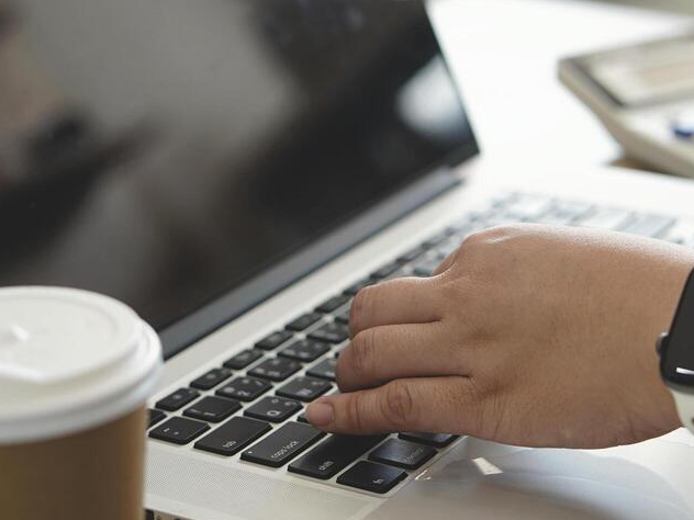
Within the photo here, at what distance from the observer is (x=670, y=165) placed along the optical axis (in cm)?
94

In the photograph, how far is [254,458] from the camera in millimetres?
620

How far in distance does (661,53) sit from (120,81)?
1.47 ft

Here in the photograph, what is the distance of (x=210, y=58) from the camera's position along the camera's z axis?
31.0 inches

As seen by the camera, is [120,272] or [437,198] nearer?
[120,272]

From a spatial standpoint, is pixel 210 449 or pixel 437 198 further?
pixel 437 198

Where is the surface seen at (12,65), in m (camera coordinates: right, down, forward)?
(-0.15, -0.09, 0.70)

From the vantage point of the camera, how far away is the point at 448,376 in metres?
0.61

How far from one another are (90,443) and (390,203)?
43 centimetres

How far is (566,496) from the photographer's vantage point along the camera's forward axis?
583mm

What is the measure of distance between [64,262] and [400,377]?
0.56 ft

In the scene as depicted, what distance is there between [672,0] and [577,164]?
256 centimetres

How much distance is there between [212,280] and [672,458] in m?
0.25

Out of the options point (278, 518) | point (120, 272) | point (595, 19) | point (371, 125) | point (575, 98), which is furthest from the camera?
point (595, 19)

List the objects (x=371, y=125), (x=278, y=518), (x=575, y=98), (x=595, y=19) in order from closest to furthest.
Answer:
(x=278, y=518), (x=371, y=125), (x=575, y=98), (x=595, y=19)

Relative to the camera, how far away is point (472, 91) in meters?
1.11

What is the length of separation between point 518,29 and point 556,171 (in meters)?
0.34

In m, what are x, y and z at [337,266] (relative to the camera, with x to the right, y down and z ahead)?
(0.00, 0.00, 0.82)

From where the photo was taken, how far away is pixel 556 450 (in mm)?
616

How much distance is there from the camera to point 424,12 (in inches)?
36.4

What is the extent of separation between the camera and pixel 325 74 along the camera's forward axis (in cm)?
85

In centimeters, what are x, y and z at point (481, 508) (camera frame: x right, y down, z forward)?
(5, 9, 58)

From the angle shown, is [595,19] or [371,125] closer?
[371,125]
